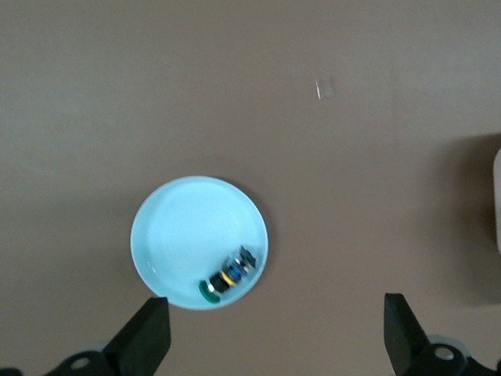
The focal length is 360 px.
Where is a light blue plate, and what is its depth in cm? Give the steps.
Pixel: (193, 222)
Endpoints: (130, 243), (267, 243)
Apparent size = 267 - 130 = 137 px
True size ≈ 18.7 cm
Distance = focal length · true size / apparent size = 360 · 18.7 / 137 = 49.1 cm
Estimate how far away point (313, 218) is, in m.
0.519
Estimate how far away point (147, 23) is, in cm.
48.4
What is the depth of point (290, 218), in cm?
51.8
